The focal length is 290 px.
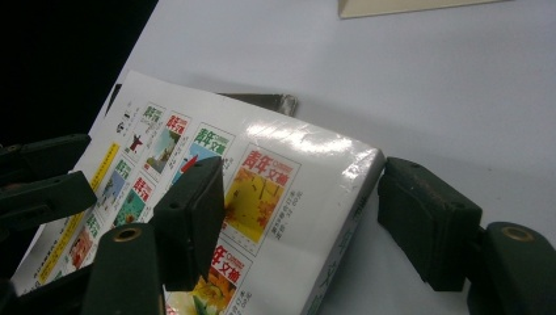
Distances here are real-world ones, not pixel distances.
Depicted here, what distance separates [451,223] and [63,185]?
0.18 m

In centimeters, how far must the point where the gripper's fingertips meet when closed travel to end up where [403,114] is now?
4.9

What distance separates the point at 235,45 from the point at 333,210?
167mm

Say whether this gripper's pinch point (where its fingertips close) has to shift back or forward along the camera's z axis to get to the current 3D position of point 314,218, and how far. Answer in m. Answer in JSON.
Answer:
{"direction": "back", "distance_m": 0.028}

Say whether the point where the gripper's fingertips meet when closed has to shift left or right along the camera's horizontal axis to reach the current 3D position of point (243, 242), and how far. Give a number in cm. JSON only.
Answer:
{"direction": "left", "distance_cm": 2.0}

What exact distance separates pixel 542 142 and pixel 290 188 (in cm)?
7.9

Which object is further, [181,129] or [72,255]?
[72,255]

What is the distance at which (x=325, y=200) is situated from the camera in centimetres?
8.4

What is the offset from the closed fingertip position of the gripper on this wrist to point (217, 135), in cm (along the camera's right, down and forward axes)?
(-3.3, -1.5, 0.1)

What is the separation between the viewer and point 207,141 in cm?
11.6

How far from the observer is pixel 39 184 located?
15.2 cm

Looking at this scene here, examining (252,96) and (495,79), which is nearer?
(495,79)

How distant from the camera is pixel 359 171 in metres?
0.08

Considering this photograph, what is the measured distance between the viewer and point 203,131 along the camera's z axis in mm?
120

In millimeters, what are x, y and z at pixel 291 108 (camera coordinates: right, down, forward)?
(7, -26, 151)

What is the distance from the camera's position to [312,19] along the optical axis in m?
0.17

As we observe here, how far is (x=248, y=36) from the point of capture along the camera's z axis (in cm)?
20.3

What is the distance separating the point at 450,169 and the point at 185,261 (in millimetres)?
91

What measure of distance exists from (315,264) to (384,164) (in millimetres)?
36

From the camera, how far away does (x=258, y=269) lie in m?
0.09

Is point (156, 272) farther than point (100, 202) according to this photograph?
No

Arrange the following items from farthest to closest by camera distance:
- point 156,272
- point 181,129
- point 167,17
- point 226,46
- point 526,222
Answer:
point 167,17
point 226,46
point 181,129
point 526,222
point 156,272

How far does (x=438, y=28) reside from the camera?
0.12 metres

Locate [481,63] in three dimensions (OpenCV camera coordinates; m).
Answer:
(0.076, -0.035, 0.105)

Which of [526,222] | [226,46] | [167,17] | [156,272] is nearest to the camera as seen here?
[156,272]

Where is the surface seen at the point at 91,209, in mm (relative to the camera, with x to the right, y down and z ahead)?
(-110, 30, 167)
